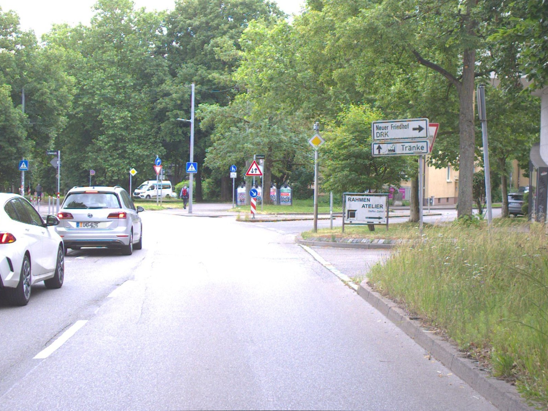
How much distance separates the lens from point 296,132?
73711 millimetres

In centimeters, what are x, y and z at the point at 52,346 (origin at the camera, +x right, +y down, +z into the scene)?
(-218, 138, 1153)

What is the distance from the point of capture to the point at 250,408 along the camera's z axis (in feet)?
27.7

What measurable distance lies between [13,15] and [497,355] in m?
64.9

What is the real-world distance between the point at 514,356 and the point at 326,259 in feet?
55.4

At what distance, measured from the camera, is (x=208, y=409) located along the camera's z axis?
8.28 meters

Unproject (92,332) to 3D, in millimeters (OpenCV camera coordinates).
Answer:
(-1916, 1332, 12396)

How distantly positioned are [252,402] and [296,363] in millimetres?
1827

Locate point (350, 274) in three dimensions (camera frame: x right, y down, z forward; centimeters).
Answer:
(137, 123, 2108)

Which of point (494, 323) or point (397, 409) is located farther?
point (494, 323)

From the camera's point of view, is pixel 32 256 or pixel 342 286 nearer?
pixel 32 256

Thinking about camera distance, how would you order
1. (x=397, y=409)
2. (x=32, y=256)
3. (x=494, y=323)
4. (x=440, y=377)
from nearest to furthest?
(x=397, y=409)
(x=440, y=377)
(x=494, y=323)
(x=32, y=256)

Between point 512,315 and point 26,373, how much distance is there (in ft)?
14.1

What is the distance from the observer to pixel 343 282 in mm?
20001

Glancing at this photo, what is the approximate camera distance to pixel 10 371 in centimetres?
1003

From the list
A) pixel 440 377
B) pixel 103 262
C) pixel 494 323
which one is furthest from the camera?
pixel 103 262

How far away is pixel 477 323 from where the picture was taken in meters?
10.7

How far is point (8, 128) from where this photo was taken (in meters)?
68.2

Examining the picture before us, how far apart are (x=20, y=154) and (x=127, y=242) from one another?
4498 cm

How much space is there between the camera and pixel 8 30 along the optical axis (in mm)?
71001

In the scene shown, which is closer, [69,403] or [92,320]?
[69,403]

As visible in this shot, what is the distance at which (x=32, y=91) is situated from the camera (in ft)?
234

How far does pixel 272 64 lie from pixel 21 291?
36.1 m
